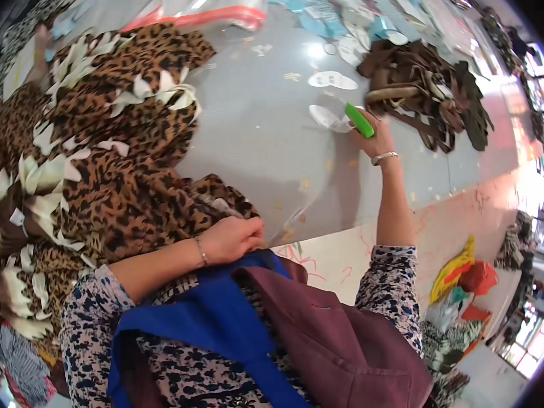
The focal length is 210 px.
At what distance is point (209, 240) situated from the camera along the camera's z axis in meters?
0.293

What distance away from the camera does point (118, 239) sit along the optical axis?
26.6cm

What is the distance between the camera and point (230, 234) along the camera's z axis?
1.006ft

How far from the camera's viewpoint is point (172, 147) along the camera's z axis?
40.1 cm

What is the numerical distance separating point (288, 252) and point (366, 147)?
998 millimetres

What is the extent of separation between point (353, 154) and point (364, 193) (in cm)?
10.1

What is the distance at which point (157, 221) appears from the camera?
0.341 meters

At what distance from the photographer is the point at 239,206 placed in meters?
0.429

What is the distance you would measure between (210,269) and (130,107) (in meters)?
0.376

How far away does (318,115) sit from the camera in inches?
17.34

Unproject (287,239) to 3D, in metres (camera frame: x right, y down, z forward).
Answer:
(0.035, 0.080, 0.467)

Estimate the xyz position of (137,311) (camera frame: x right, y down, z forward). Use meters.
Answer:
(-0.162, 0.131, 0.192)

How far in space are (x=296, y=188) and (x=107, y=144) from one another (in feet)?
1.390

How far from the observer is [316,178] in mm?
455

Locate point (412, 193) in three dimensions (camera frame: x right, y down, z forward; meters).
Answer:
(0.404, -0.032, 0.505)

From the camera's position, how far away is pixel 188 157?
41.9 centimetres
